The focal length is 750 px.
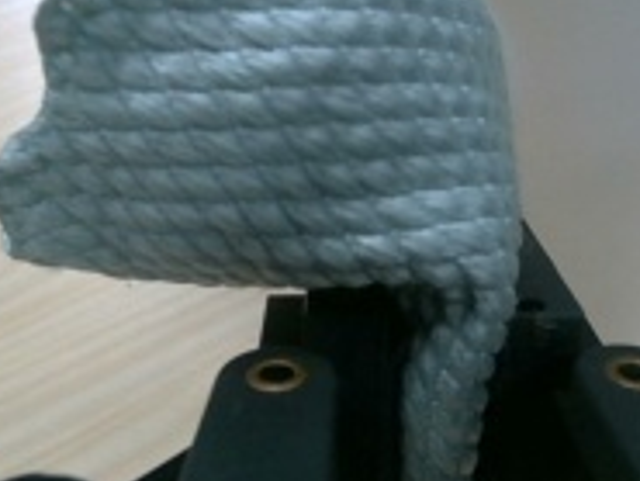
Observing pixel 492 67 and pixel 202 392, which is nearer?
pixel 492 67

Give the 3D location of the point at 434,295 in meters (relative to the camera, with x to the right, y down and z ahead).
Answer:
(0.012, 0.006, 0.081)

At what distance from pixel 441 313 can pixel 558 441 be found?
17 millimetres

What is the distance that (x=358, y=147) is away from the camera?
0.074 metres

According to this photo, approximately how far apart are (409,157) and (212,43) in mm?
23

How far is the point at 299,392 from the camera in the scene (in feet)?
0.228

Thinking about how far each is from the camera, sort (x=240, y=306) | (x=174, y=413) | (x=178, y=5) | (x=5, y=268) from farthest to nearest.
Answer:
(x=5, y=268) > (x=240, y=306) > (x=174, y=413) > (x=178, y=5)

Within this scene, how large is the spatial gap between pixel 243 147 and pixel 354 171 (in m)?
0.011

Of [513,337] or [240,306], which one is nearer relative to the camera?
[513,337]

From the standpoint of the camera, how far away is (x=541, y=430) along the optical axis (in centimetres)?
7.9

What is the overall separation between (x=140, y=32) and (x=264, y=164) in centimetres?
1.8

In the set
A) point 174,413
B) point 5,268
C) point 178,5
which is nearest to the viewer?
point 178,5

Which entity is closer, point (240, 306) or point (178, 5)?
point (178, 5)

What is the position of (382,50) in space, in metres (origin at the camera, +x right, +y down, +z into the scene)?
(0.006, -0.019, 0.072)

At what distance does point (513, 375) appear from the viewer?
0.262 feet

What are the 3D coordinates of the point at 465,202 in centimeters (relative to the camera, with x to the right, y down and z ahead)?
(1.5, -0.4, 7.7)

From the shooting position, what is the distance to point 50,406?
24.1cm

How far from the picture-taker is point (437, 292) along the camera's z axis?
0.263 ft

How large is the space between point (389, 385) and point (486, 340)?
0.45 inches

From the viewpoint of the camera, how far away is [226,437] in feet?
0.209

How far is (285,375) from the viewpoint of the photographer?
74mm

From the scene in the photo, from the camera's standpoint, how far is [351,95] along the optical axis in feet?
0.238

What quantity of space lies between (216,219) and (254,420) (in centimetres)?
2.2
